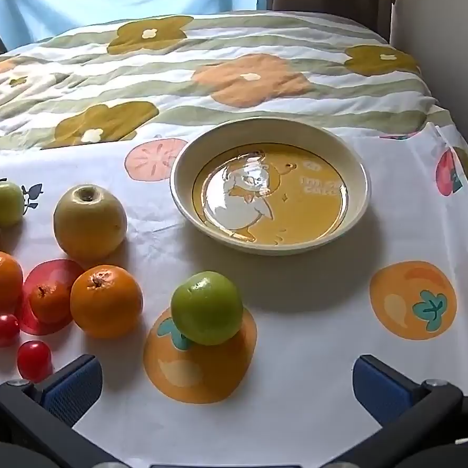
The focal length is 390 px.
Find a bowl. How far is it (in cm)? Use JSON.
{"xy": [267, 195], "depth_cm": 39.2}
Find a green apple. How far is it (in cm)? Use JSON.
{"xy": [206, 309], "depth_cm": 28.0}
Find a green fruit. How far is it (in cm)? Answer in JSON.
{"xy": [1, 202], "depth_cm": 36.9}
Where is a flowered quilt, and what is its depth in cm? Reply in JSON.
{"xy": [173, 76], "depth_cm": 90.5}
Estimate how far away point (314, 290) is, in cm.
33.1
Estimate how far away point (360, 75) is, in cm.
87.7
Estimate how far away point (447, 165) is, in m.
0.388
